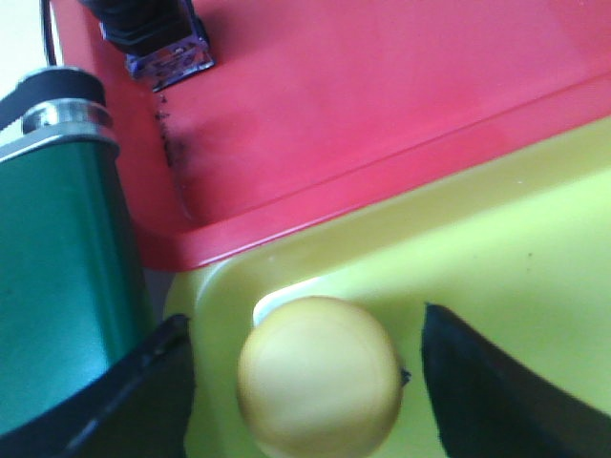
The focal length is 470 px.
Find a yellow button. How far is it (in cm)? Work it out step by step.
Position in the image: (321, 376)
Opposite edges: (238, 377), (406, 377)
Size in pixels = 406 − 238 = 168 px
Physical size ≈ 3.9 cm
Distance = focal length × physical size / size in pixels = 470 × 3.9 / 168 = 10.9 cm
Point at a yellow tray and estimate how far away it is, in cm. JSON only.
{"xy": [496, 286], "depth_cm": 18.0}
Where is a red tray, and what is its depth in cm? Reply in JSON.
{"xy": [382, 106], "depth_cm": 20.7}
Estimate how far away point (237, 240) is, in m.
0.17
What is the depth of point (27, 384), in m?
0.13
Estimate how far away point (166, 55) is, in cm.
20.4
